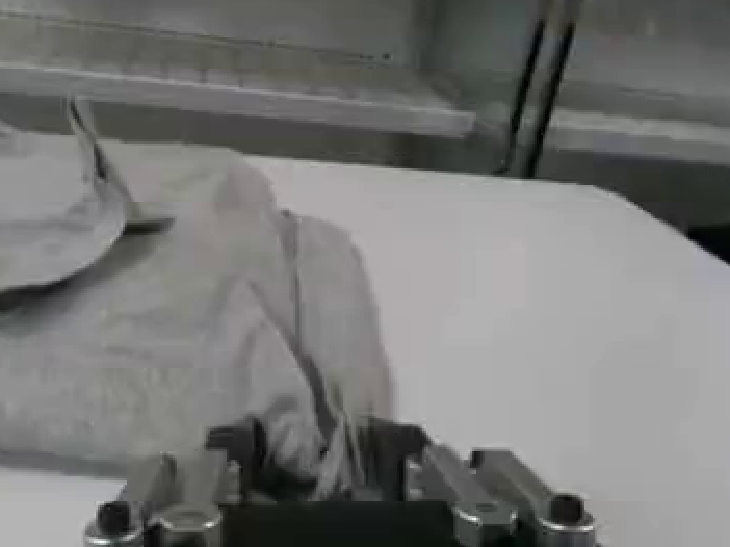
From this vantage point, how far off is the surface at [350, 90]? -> That's 113.0 cm.
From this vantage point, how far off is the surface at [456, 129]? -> That's 112.9 cm.
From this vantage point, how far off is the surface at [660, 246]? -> That's 50.0 cm.
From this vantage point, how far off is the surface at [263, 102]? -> That's 102.7 cm.
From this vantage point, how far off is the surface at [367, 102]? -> That's 108.1 cm.
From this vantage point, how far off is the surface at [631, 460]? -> That's 26.5 cm.
